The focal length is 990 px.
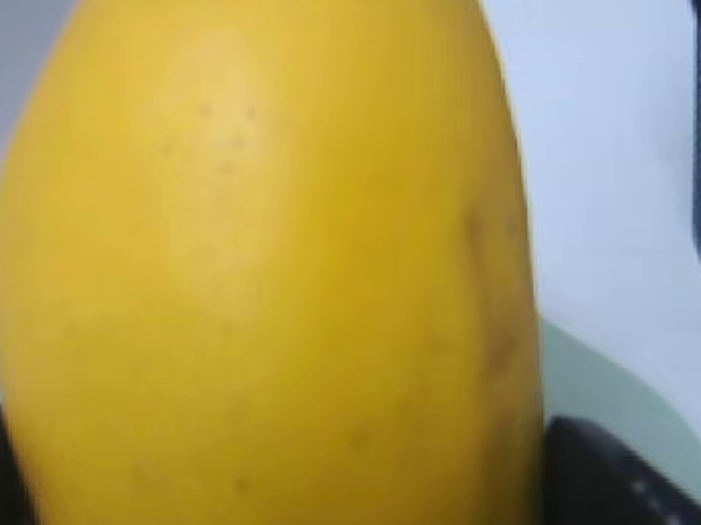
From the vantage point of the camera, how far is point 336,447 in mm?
84

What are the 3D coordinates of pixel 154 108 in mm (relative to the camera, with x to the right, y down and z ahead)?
(-17, -13, 84)

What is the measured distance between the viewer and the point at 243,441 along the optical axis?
0.083 meters

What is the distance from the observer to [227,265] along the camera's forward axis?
0.267 ft

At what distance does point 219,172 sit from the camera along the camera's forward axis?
0.082m

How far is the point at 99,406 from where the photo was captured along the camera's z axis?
8.7 cm

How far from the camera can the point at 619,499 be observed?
3.91 inches

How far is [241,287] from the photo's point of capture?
0.267 feet

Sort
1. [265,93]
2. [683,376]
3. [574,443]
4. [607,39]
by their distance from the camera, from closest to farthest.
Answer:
[265,93] < [574,443] < [683,376] < [607,39]

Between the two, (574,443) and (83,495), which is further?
(574,443)

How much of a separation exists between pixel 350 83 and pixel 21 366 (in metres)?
0.041

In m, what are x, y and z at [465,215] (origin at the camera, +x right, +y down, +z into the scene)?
(0.010, -0.004, 0.088)

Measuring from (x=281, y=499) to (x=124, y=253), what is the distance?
2.5cm

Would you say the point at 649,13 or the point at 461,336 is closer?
the point at 461,336

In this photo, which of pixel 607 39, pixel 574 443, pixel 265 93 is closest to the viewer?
pixel 265 93

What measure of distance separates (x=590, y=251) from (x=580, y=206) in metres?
0.018

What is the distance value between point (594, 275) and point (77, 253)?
9.67 inches

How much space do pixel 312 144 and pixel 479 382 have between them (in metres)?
0.026

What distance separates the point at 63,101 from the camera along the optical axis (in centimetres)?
9.0

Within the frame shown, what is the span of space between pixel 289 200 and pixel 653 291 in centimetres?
24.1

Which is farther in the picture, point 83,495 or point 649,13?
point 649,13

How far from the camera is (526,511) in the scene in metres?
0.103

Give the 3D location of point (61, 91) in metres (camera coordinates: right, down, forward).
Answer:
(-0.027, -0.016, 0.091)
